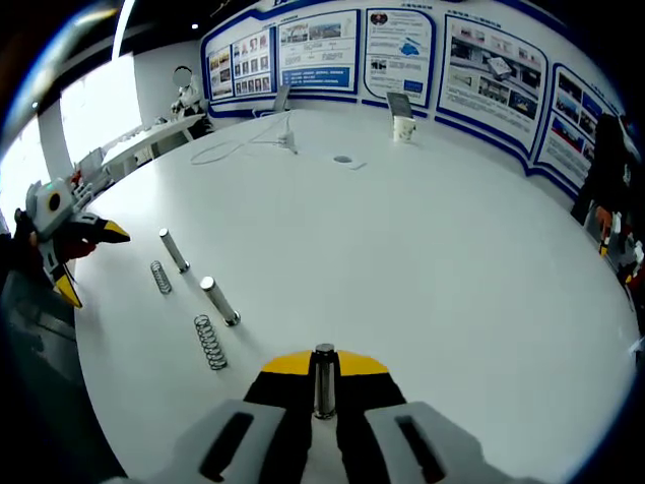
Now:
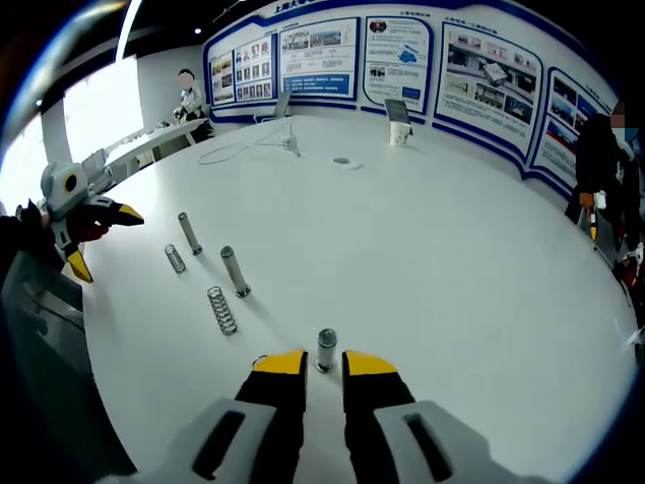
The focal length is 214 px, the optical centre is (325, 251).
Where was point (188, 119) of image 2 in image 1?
[185, 115]
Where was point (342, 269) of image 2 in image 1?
[342, 293]
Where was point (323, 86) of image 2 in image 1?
[323, 80]
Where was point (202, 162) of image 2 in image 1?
[194, 162]
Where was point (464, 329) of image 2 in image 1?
[474, 359]
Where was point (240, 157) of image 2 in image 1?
[234, 156]
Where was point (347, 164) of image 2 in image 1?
[349, 162]
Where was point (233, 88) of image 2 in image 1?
[231, 83]
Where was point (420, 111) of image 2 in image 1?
[422, 104]
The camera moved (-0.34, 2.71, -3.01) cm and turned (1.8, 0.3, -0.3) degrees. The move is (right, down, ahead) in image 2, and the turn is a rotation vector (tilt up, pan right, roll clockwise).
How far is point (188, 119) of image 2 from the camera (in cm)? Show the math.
Same point in image 1: (185, 115)
Lens distortion: too large to triangulate
Depth by eye: about 184.8 cm
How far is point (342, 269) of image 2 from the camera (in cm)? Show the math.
Same point in image 1: (342, 293)
Lens distortion: small
Corrected for the turn = (342, 293) rotated by (-1.8, -0.3, 0.3) degrees = (341, 300)
Disparity in y = 300 - 269 = 31 px
Pixels from centre = 300 - 251 = 49 px
Depth = (focal length * move down - pixels from centre * move ahead) / disparity = (214 * 2.71 - 49 * (-3.01)) / 31 = (579.94 - (-147.49)) / 31 = 727.43 / 31 = 23.5 cm
